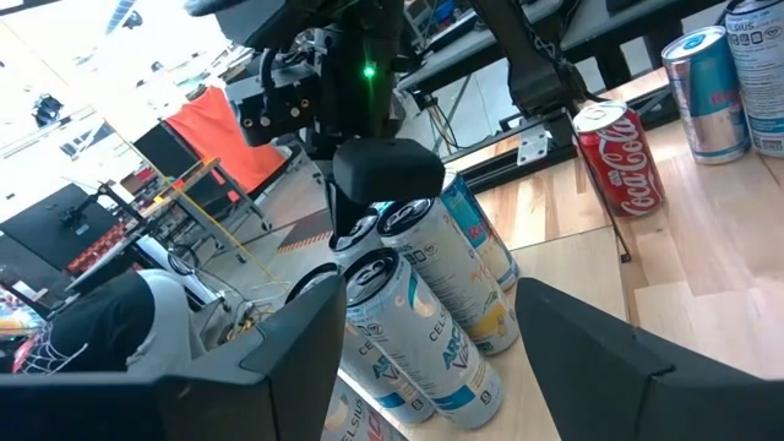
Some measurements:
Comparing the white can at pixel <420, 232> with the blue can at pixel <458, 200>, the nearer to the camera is the white can.
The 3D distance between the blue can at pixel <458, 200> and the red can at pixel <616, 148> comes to 17.2 centimeters.
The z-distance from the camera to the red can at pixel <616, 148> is 39.2 centimeters.
